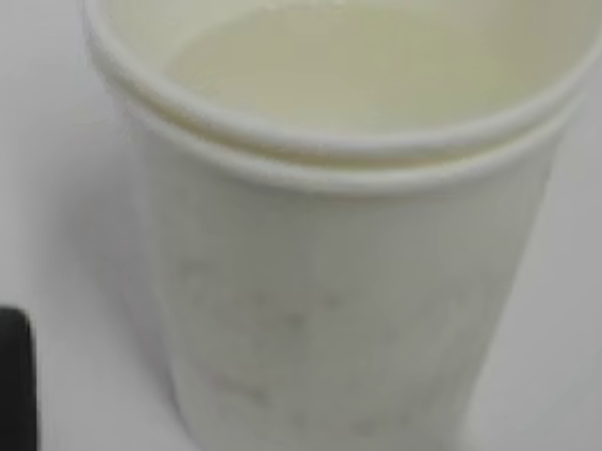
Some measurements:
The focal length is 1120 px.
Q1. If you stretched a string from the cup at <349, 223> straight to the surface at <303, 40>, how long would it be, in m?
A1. 0.060

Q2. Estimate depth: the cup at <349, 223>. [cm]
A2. 12.7

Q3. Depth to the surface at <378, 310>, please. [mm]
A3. 140

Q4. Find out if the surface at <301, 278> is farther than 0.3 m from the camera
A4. no

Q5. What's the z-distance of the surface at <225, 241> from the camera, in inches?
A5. 5.3

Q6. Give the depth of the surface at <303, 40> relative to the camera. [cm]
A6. 18.0

